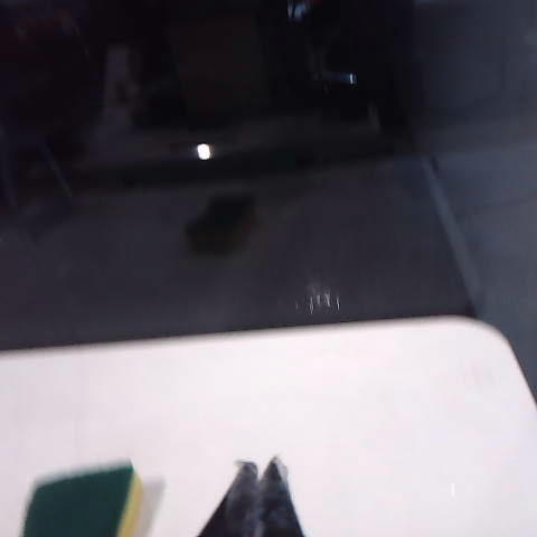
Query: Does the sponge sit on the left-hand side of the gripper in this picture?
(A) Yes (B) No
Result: (A)
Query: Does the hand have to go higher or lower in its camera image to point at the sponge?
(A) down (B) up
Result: (A)
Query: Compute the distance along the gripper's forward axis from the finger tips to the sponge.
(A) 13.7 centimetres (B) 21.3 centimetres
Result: (A)
